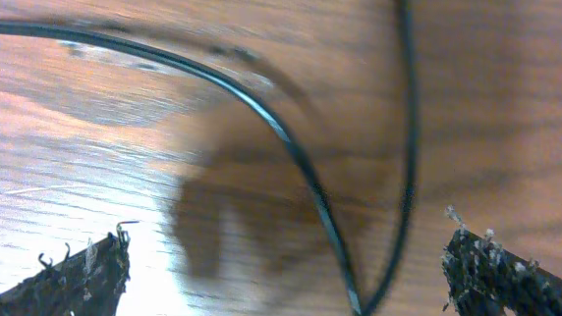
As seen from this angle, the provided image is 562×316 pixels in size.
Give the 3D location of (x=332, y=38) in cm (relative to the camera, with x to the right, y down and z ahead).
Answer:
(2.1, -4.9, 13.0)

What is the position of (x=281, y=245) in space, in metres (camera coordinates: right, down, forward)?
(0.000, 0.035, 0.128)

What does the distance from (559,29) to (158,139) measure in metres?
0.18

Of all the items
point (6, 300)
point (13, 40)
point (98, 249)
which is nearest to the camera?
point (6, 300)

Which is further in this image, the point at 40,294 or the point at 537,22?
the point at 537,22

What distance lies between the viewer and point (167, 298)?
4.93 inches

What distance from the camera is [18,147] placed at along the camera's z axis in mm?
121

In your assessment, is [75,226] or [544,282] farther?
[75,226]

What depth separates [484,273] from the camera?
0.08 meters

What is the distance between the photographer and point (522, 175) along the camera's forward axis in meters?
0.14

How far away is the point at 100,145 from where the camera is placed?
12.3cm

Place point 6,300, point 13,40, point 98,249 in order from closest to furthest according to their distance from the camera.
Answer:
point 6,300 < point 98,249 < point 13,40

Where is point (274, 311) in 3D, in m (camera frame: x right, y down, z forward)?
(-0.003, 0.062, 0.128)

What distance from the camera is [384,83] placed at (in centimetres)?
13.1

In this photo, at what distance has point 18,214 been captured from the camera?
0.12m

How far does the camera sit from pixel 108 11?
123 millimetres

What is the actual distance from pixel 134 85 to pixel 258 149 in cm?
5.5

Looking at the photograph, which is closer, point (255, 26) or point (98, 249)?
point (98, 249)

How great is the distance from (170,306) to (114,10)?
119 millimetres

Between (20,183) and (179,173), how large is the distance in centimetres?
6.1

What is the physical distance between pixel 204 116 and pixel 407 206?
90mm

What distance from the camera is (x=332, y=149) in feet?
0.43

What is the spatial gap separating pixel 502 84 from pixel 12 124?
0.20m
